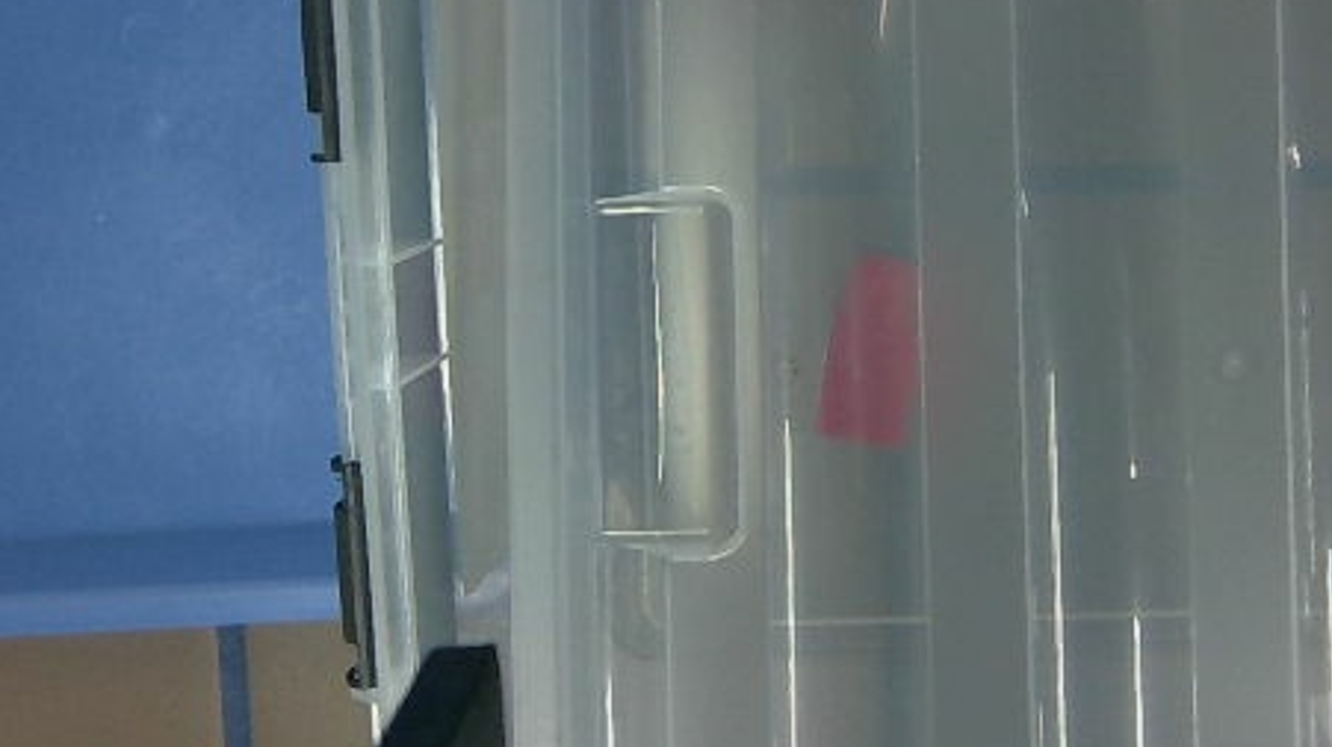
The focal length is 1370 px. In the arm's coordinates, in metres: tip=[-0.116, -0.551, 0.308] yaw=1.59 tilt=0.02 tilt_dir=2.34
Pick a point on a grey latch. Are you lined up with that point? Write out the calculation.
Grey latch: at (320, 69)
Where the gripper would land: (834, 259)
Offset right in the image ≈ -0.114 m
Offset up in the image ≈ 0.069 m
Image right, in the arm's axes = (cos(yaw), sin(yaw)) = (cos(1.59), sin(1.59)) = (-0.019, 1.000)
Image up, in the arm's axes = (-sin(yaw), cos(yaw)) = (-1.000, -0.019)
Move = offset right × image right + offset up × image up = -0.114 × (-0.019, 1.000) + 0.069 × (-1.000, -0.019) = (-0.067, -0.115) m
Target = tip + move = (-0.116, -0.551) + (-0.067, -0.115) = (-0.183, -0.666) m
Distance to move = √((-0.067)² + (-0.115)²) = 0.133 m
Lined up (within 0.02 m)? 0.133 ≥ 0.02, so no
